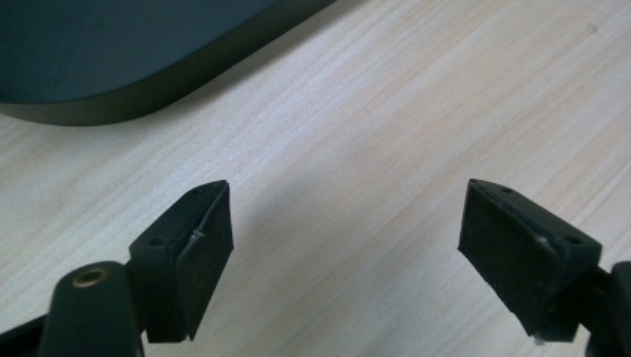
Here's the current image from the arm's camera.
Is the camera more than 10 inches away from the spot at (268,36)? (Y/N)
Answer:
N
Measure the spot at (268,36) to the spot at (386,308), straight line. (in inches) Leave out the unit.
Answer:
5.2
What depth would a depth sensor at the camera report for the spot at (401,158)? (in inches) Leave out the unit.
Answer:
5.9
